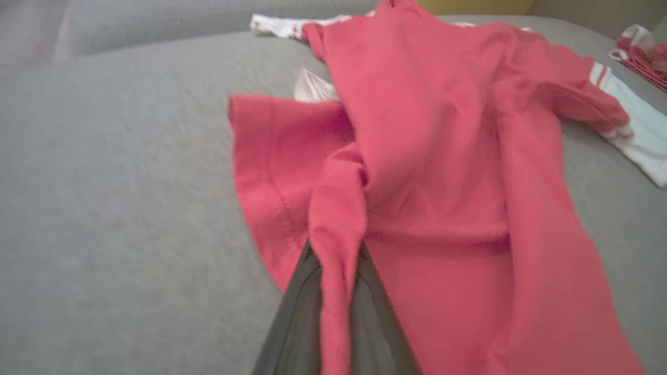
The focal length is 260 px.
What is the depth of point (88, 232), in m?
0.103
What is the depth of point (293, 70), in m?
0.189
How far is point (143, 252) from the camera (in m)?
0.100
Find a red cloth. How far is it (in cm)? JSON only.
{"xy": [469, 215], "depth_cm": 11.4}
